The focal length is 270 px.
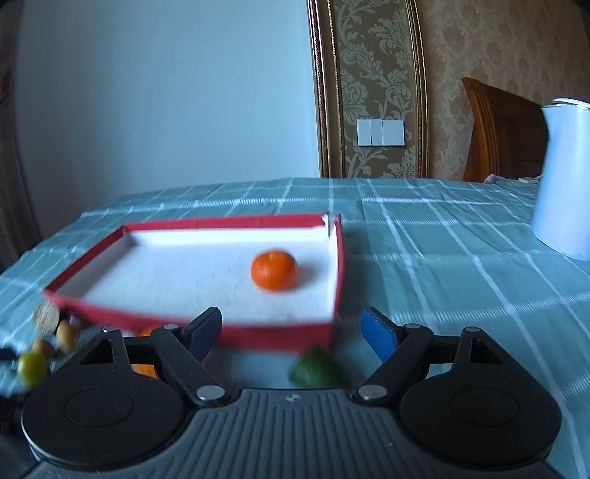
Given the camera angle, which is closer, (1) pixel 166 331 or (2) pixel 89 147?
(1) pixel 166 331

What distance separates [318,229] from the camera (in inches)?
13.33

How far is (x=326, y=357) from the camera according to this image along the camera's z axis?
156mm

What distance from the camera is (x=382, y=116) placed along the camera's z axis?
2.612ft

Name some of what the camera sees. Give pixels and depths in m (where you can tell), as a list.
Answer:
- box (288, 334): 0.175 m
- kettle (564, 177)

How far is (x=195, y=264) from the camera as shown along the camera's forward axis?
0.311 meters

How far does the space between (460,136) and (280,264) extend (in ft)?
3.485

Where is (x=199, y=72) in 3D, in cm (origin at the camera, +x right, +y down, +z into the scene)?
(-30.2, -56.0, 72.6)

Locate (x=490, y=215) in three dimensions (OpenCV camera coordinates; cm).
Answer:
(34.5, -5.2, 39.0)

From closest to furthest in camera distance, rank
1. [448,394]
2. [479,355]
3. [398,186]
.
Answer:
[448,394] < [479,355] < [398,186]

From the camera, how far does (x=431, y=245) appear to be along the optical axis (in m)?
0.315

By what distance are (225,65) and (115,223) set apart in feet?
1.986

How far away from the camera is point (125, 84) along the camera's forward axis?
2.279ft

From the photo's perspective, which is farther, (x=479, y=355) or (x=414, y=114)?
(x=414, y=114)

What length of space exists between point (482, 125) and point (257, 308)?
105.3 centimetres

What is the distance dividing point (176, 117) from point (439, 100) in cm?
95.3

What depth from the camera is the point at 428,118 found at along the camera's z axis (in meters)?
0.812

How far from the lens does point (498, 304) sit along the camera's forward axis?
0.203 meters
